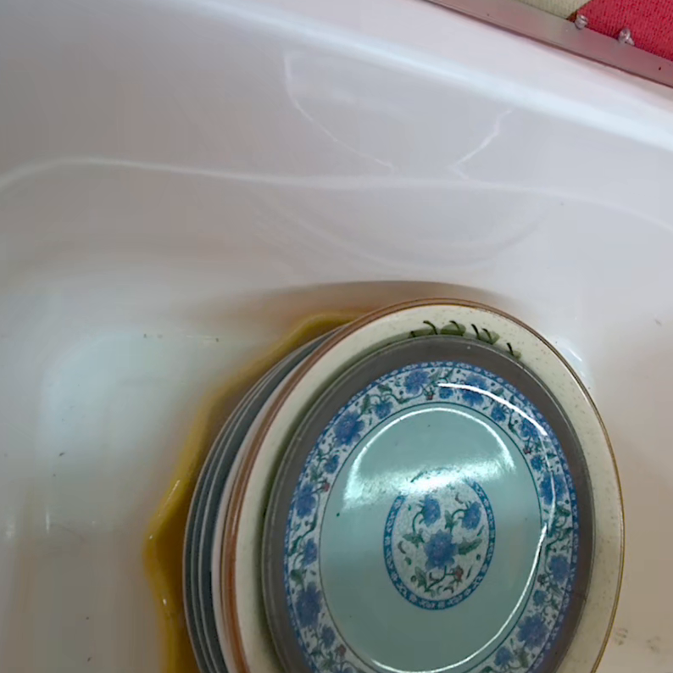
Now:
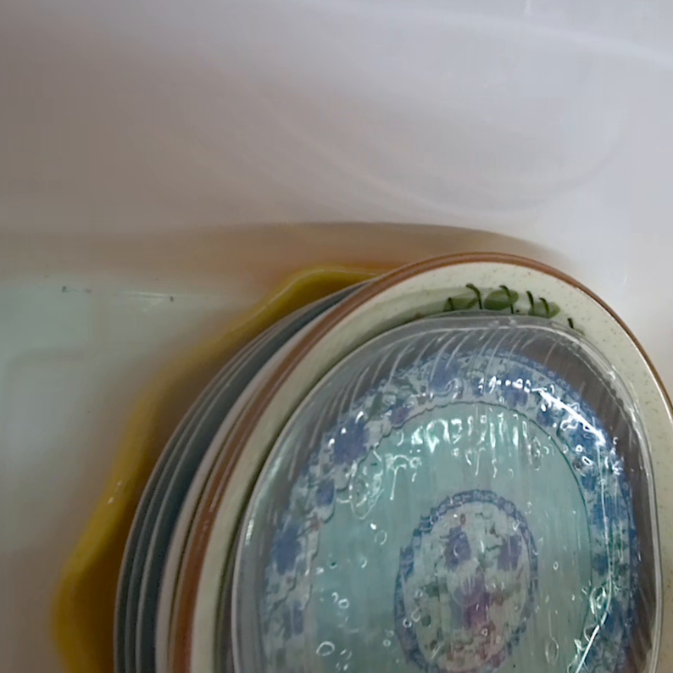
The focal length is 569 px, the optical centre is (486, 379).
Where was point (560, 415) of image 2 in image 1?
[510, 413]
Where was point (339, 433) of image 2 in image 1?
[339, 422]
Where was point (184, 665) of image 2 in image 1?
[233, 574]
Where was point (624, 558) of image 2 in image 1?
[568, 523]
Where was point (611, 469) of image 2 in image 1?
[554, 453]
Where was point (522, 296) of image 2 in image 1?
[468, 327]
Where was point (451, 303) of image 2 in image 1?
[414, 334]
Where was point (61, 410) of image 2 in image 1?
[144, 420]
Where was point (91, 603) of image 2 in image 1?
[169, 546]
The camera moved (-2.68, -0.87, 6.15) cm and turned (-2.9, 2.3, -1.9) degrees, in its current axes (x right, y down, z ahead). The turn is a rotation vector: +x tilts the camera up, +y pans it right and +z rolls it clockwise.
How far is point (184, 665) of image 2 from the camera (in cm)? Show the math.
Same point in image 1: (233, 574)
Lens distortion: small, but non-square pixels can throw off triangulation
Depth by eye ≈ 11.4 cm
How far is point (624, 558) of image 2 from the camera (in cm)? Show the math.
Same point in image 1: (568, 523)
Lens distortion: small, but non-square pixels can throw off triangulation
Depth by eye ≈ 20.2 cm
